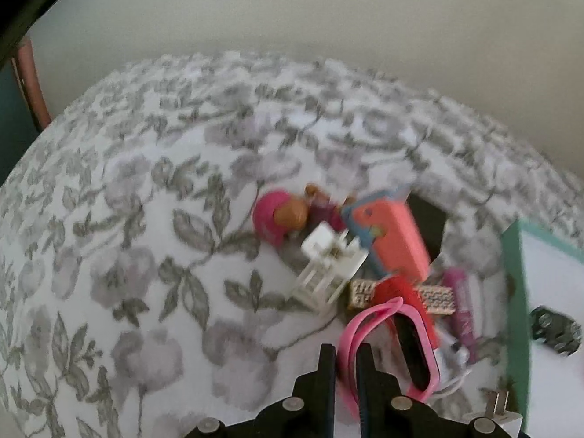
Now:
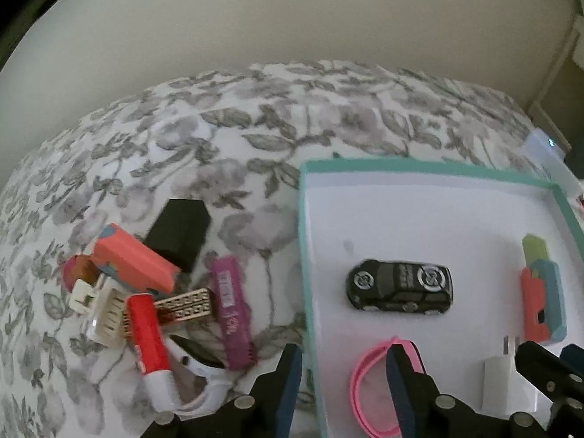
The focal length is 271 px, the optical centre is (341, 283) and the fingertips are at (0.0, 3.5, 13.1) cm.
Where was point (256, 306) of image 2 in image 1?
[475, 317]
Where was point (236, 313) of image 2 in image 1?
[470, 318]
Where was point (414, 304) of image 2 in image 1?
[562, 345]
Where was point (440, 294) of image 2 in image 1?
[577, 343]
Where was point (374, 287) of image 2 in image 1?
[550, 327]
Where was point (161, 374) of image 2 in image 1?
[439, 353]
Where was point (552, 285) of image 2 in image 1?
out of view
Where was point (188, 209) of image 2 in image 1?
[430, 211]
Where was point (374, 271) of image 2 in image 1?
[550, 317]
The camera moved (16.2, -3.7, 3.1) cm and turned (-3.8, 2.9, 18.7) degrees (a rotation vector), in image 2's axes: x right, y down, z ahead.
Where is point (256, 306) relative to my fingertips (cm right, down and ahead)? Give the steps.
In image 1: (475, 317)
Lens distortion: too large to triangulate
Estimated depth ≈ 18.2 cm
Right of the camera ≈ -6.0 cm
Down from the camera ≈ 1.7 cm
From the fingertips = (right, down, depth) − fingertips = (-6.0, 1.7, 18.2) − (0.0, 3.5, 13.1) = (-6.0, -1.8, 5.1) cm
Between the fingers? no
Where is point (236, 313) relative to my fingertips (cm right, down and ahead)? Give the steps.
In image 1: (470, 318)
Lens distortion: too large to triangulate
Estimated depth ≈ 16.9 cm
Right of the camera ≈ -7.0 cm
Down from the camera ≈ 2.0 cm
From the fingertips = (right, down, depth) − fingertips = (-7.0, 2.0, 16.9) − (0.0, 3.5, 13.1) = (-7.0, -1.5, 3.8) cm
Between the fingers? no
